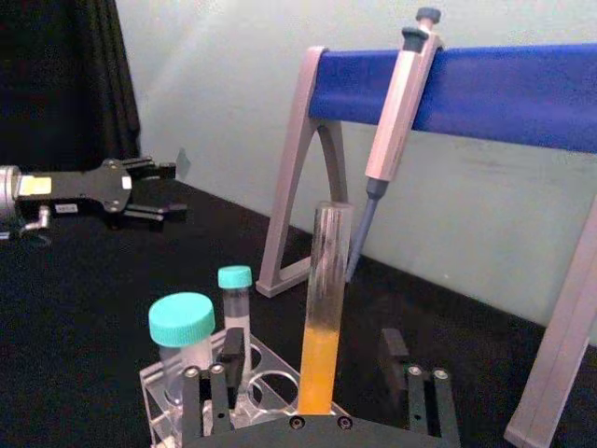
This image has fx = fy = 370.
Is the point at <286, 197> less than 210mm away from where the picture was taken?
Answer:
No.
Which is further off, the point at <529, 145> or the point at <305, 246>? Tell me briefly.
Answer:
That's the point at <305, 246>.
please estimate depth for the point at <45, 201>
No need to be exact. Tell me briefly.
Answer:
It's roughly 338mm from the lens.
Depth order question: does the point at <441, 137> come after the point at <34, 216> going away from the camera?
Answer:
Yes.
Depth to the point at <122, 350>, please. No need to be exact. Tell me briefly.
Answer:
About 339mm from the camera.
